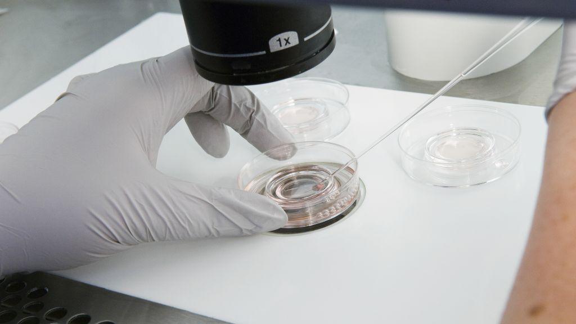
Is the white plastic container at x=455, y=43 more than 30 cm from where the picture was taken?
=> yes
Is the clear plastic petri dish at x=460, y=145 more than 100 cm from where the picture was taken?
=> no
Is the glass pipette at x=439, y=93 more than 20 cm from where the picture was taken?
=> yes
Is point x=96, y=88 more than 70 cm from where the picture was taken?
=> no
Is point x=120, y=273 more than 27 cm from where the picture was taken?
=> yes
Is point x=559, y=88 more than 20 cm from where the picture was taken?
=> yes
